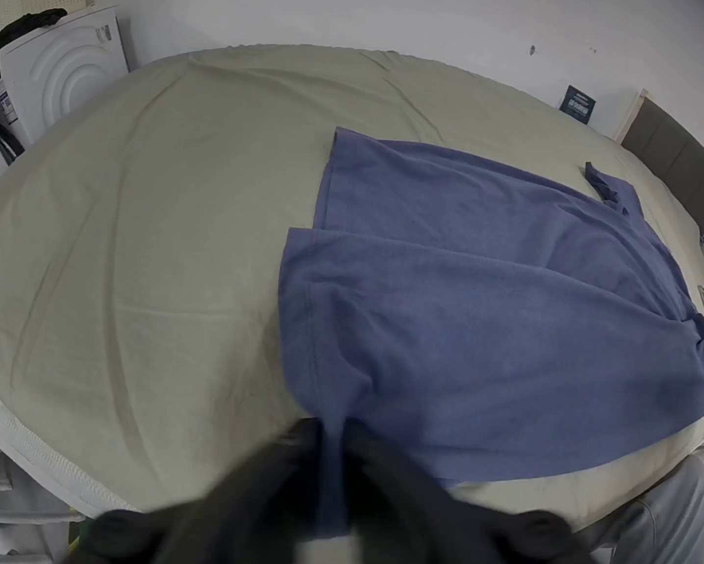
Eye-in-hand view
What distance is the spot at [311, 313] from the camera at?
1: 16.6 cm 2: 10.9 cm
1
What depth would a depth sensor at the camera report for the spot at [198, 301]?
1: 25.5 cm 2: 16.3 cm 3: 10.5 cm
2
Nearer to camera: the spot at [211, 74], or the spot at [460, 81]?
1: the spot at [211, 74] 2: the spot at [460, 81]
1
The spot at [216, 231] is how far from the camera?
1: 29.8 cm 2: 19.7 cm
2
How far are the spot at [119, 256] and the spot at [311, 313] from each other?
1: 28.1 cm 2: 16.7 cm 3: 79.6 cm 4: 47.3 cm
2
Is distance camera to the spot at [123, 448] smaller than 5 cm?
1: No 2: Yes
1
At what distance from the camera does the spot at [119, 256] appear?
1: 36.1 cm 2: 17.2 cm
2
